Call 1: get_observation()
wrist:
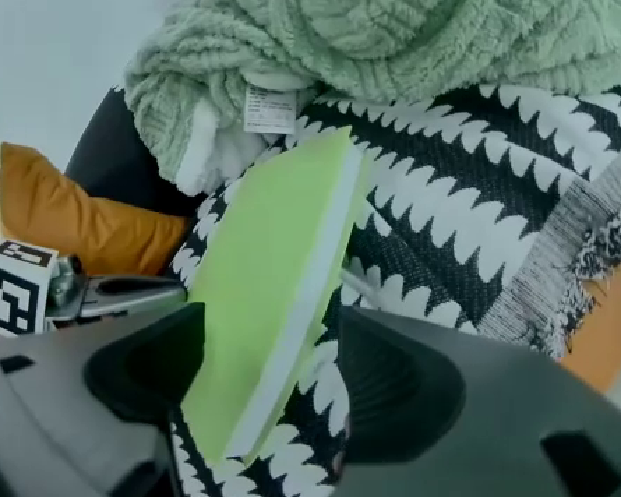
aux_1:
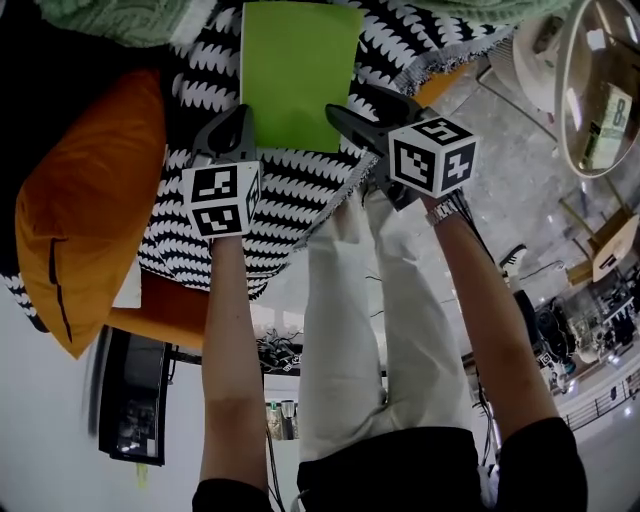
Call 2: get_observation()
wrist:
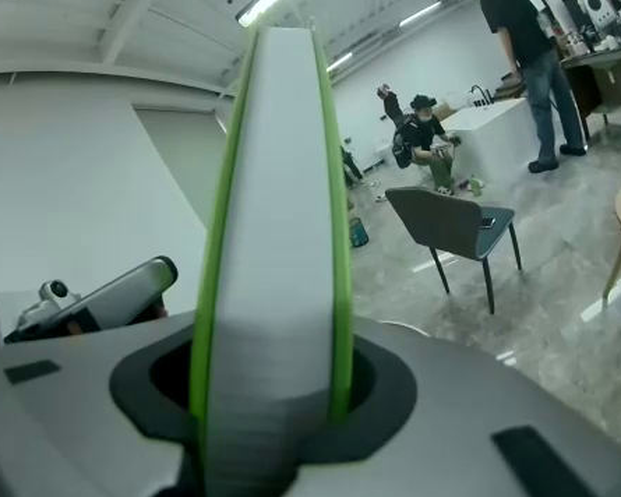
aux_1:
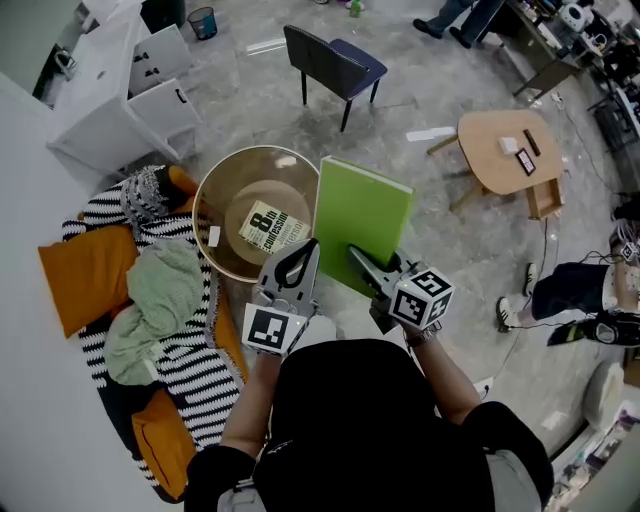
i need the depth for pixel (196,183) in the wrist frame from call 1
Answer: 25.4 centimetres from the camera.
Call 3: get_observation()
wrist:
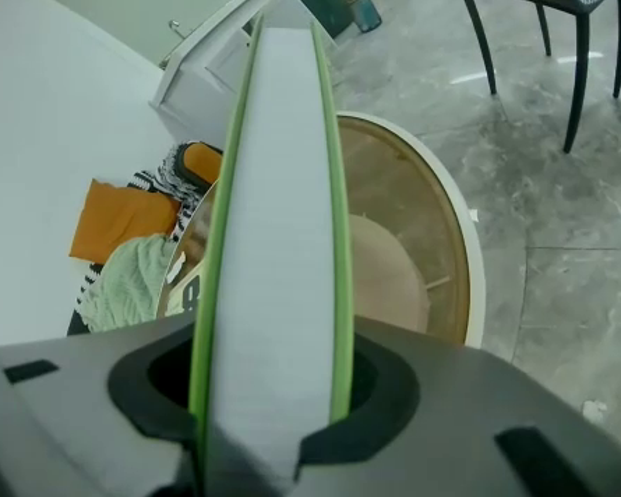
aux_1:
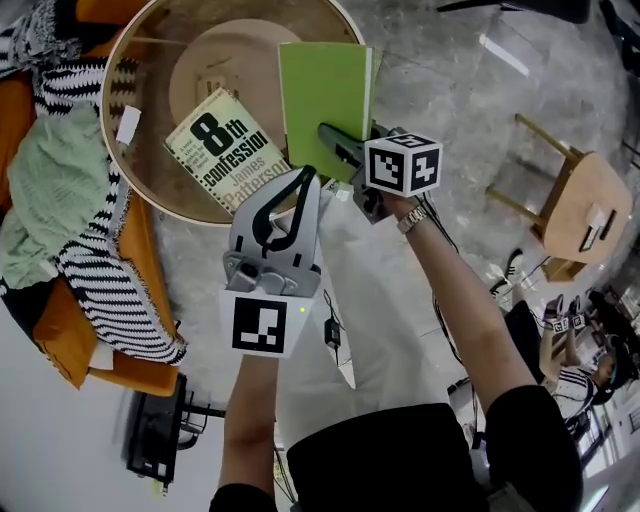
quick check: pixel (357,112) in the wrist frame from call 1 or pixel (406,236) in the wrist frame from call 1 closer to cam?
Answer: That's pixel (406,236) in the wrist frame from call 1.
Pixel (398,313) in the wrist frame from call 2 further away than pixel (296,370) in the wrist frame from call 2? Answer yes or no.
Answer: yes
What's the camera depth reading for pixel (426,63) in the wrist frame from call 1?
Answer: 10.4 centimetres from the camera.
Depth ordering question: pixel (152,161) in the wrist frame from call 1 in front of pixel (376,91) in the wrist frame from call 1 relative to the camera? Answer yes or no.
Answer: no
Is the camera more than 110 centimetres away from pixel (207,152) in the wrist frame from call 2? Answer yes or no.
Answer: yes
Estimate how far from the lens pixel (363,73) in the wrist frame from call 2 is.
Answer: Looks like 344.2 centimetres.
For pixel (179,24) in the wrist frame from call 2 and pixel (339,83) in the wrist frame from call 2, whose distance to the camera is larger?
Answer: Looks like pixel (339,83) in the wrist frame from call 2.
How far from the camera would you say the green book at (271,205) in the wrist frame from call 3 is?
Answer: Looks like 7.7 centimetres.
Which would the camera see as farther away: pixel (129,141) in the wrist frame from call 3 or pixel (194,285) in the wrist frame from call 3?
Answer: pixel (129,141) in the wrist frame from call 3
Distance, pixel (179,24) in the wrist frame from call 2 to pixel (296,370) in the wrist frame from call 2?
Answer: About 247.8 centimetres apart.
